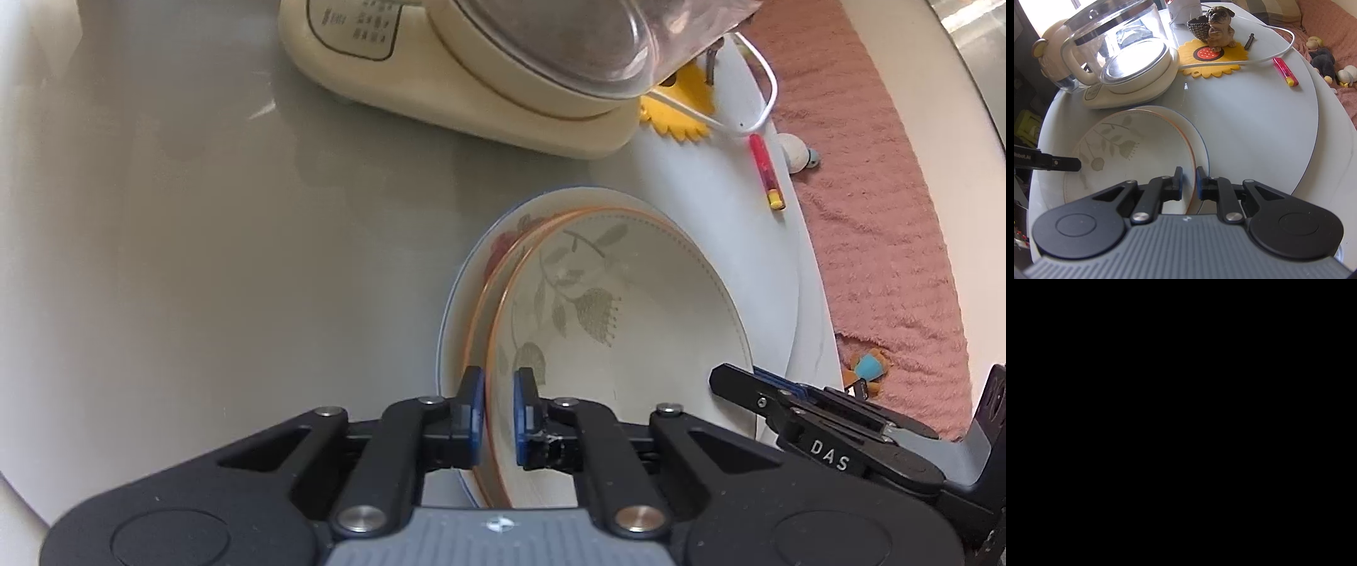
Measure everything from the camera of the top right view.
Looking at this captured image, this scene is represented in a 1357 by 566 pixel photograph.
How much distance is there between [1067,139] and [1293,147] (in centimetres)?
45.2

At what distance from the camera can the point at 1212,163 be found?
8.19 inches

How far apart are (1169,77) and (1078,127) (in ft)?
0.805

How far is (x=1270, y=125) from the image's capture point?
0.711 feet

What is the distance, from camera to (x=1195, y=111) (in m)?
0.257

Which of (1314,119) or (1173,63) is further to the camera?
(1173,63)

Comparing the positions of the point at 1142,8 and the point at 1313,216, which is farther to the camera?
the point at 1142,8

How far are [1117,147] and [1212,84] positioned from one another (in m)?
0.194

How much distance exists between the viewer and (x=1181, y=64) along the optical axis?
328 mm

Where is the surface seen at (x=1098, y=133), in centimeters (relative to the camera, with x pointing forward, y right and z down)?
(19.5, -12.3, 0.0)

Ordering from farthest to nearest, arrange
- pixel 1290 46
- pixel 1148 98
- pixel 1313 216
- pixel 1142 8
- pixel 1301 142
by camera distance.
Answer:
pixel 1290 46 > pixel 1148 98 > pixel 1301 142 > pixel 1142 8 > pixel 1313 216

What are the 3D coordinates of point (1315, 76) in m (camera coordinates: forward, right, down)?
(0.268, 0.300, -0.134)

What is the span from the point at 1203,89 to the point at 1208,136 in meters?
0.097

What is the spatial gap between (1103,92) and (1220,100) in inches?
9.08

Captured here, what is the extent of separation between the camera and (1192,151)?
0.522ft

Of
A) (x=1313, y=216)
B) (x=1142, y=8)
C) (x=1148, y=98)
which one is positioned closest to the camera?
(x=1313, y=216)

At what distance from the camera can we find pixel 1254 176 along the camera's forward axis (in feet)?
0.614

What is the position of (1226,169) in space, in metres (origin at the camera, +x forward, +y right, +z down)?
(0.200, 0.050, 0.046)

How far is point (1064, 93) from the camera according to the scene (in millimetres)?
425

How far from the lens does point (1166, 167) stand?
0.168 meters

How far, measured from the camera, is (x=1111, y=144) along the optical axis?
0.637 feet

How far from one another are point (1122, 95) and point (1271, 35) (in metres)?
0.425

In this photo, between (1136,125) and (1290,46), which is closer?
(1136,125)
